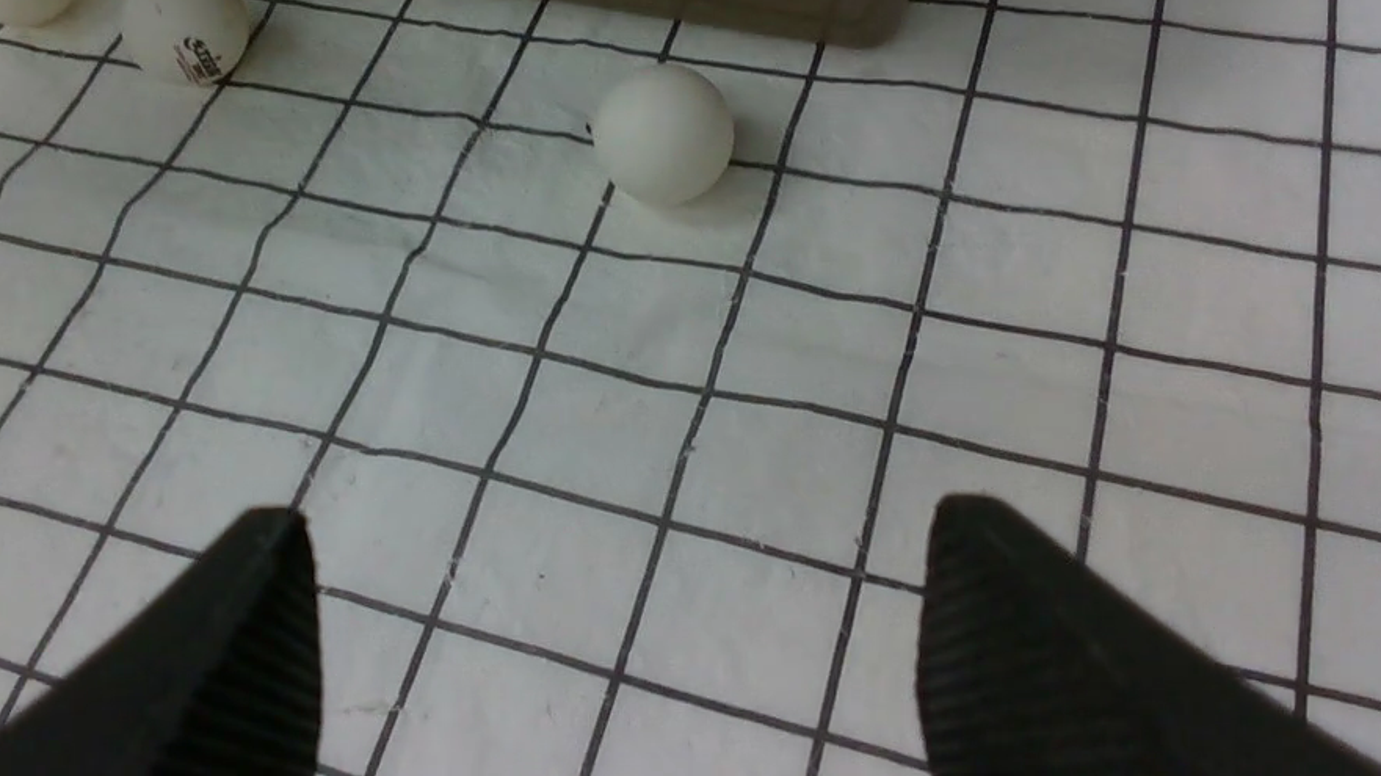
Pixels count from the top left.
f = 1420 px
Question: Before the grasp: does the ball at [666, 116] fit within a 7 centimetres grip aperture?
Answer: yes

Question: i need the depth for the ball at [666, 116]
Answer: 39.2 centimetres

